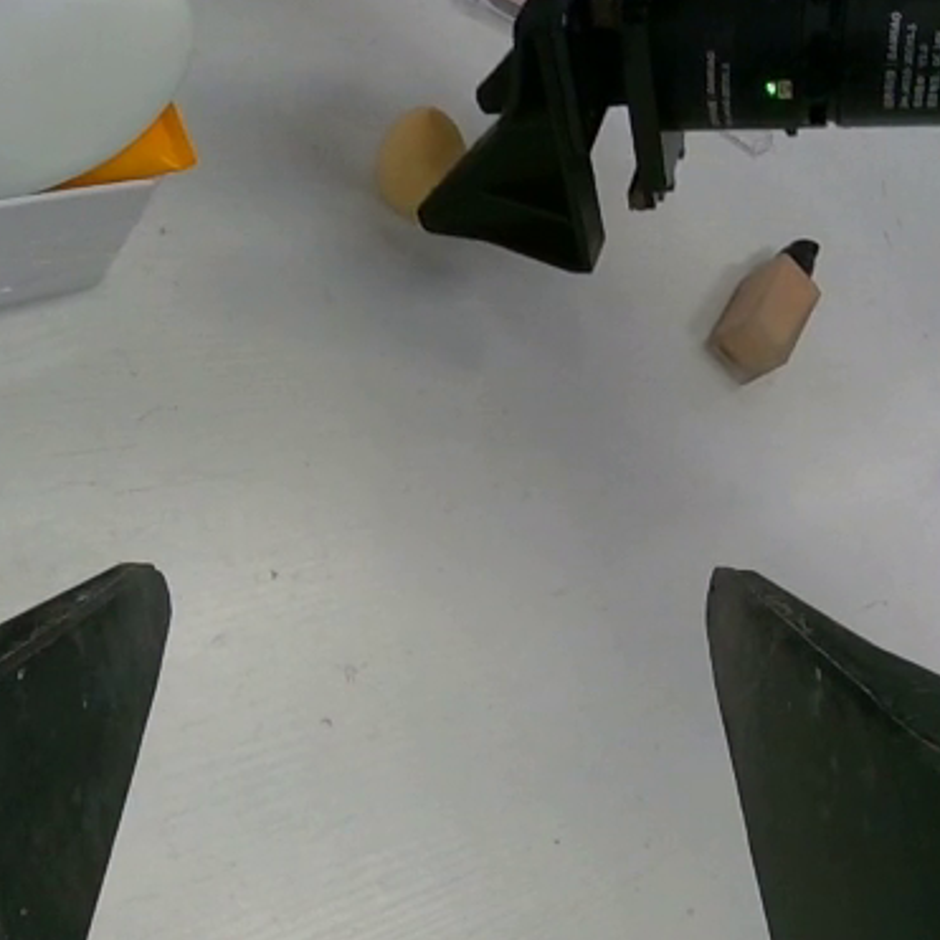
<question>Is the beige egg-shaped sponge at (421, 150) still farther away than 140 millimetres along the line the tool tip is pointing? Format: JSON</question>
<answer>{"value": true}</answer>
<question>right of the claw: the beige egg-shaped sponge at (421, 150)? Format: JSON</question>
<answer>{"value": false}</answer>
